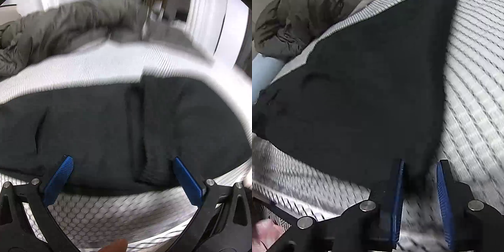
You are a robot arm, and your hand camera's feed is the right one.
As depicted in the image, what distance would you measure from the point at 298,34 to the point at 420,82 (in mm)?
847

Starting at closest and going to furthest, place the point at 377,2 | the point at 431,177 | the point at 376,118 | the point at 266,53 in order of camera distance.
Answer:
1. the point at 431,177
2. the point at 376,118
3. the point at 377,2
4. the point at 266,53

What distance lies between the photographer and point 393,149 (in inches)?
5.69

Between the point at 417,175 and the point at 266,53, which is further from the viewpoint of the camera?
the point at 266,53

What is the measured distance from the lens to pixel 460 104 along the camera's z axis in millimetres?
142

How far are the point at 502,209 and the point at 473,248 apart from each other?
4.5 cm

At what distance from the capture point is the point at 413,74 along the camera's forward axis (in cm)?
17.2

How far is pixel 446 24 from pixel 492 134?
15.3 cm

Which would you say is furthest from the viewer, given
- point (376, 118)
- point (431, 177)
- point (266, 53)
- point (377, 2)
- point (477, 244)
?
point (266, 53)

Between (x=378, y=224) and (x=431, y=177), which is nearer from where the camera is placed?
(x=378, y=224)

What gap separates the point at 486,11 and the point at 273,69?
3.196 ft

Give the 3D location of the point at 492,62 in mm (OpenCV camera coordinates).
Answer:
(92, -51, 142)

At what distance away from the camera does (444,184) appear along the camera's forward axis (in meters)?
0.091

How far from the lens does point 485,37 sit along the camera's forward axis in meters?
0.164

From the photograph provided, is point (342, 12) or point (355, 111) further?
point (342, 12)

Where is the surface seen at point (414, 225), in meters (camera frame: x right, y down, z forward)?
(0.020, 0.061, 0.114)

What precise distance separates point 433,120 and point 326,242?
4.09 inches

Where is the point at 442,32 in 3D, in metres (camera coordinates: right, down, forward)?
(0.067, -0.101, 0.197)

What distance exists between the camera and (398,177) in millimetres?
103

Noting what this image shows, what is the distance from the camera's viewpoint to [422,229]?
11.0 cm

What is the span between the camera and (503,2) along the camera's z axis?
180 millimetres

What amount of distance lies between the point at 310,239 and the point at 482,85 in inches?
5.74

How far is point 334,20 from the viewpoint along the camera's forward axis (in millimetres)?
763
